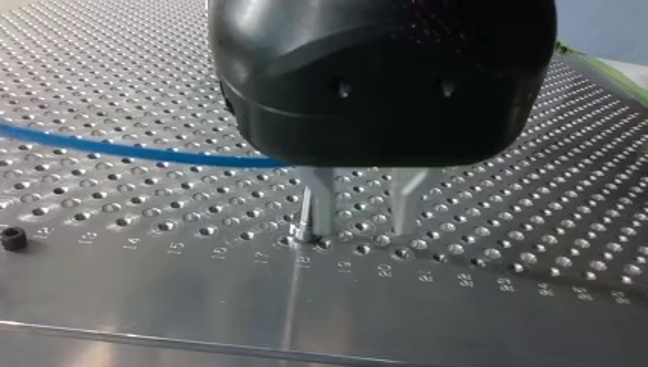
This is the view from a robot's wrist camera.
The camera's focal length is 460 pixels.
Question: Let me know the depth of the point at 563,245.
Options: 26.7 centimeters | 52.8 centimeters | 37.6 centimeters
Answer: 26.7 centimeters

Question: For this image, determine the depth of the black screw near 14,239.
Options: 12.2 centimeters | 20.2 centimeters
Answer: 20.2 centimeters

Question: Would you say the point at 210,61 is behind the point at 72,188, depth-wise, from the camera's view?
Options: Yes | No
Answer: Yes

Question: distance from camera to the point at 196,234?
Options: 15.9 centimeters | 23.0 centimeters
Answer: 23.0 centimeters

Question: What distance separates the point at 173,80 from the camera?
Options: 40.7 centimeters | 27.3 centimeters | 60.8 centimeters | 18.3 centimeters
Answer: 40.7 centimeters

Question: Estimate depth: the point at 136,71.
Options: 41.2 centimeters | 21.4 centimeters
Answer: 41.2 centimeters

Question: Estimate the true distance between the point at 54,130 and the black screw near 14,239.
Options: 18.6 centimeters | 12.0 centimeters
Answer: 12.0 centimeters

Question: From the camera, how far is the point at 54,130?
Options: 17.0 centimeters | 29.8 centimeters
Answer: 29.8 centimeters

